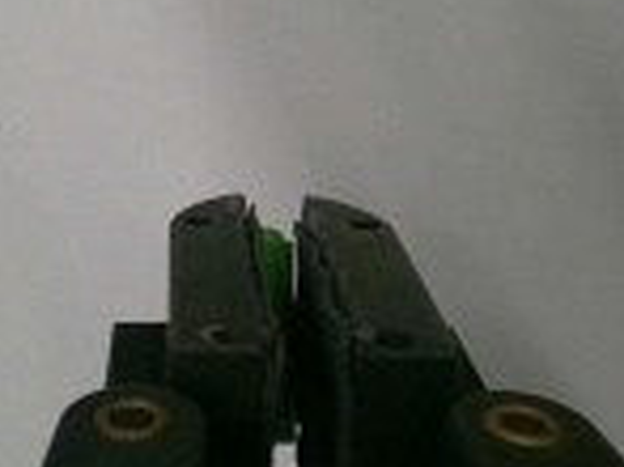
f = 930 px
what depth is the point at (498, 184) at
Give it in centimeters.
16.5 centimeters
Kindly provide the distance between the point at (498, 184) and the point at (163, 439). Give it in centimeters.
10.9 centimeters
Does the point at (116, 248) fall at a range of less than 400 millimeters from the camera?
yes
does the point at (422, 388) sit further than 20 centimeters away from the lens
no
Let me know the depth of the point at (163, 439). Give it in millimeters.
67 millimeters
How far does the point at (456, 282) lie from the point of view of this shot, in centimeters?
15.9 centimeters
